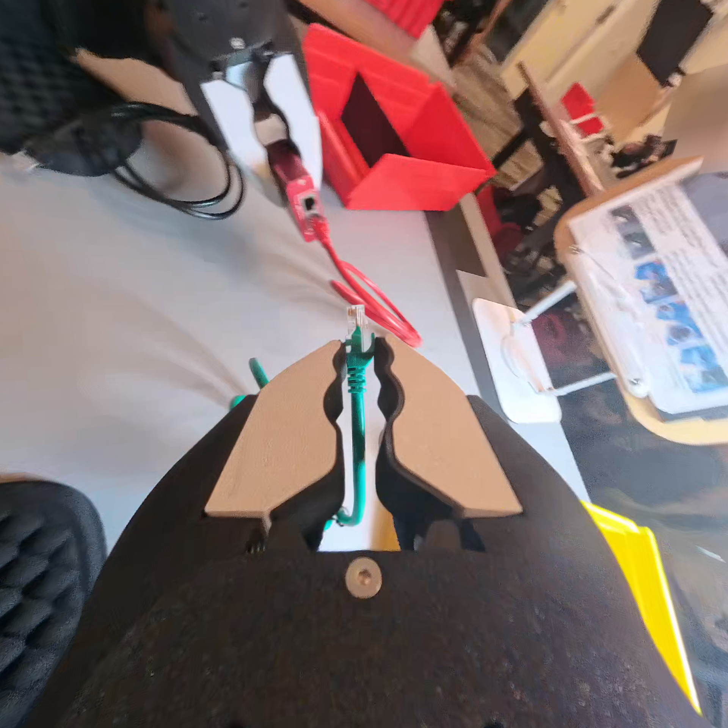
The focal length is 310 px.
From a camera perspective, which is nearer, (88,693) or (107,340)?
(88,693)

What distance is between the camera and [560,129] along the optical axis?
157.9cm

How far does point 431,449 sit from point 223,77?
0.305m

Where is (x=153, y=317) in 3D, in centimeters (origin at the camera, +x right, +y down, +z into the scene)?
(-18.2, -4.0, 26.5)

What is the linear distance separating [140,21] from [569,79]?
5645 mm

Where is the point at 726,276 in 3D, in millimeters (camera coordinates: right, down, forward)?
(402, -97, 338)

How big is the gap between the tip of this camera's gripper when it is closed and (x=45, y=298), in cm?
25.9

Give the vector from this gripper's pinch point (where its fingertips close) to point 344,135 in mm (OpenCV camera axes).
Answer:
(-32, -379, 373)

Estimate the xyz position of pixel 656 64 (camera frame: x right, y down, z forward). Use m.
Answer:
(1.316, -1.349, 1.376)

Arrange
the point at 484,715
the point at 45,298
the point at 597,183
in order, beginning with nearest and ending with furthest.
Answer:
1. the point at 484,715
2. the point at 45,298
3. the point at 597,183

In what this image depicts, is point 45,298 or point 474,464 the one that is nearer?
point 474,464

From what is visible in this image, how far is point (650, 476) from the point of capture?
1.591 meters

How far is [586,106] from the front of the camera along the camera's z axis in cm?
186.7

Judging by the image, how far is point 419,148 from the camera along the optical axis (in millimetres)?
617

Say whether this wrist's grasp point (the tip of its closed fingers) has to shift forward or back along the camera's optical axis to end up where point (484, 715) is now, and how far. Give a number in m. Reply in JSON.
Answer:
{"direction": "back", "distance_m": 0.107}

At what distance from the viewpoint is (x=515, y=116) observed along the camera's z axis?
4.155 meters

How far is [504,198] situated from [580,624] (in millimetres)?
2555

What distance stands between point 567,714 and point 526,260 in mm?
2757

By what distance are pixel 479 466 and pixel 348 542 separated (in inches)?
10.01

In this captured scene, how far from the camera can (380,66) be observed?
48.0cm

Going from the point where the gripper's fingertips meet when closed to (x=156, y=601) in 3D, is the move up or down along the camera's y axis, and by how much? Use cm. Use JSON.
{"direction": "down", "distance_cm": 4.7}

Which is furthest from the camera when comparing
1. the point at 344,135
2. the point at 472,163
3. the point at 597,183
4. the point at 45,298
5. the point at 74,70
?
the point at 597,183

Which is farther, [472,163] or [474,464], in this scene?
[472,163]

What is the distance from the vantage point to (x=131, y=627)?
0.047 meters

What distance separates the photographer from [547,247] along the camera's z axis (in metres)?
2.106

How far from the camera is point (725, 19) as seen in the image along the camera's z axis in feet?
10.011

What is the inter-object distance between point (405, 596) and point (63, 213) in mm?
373
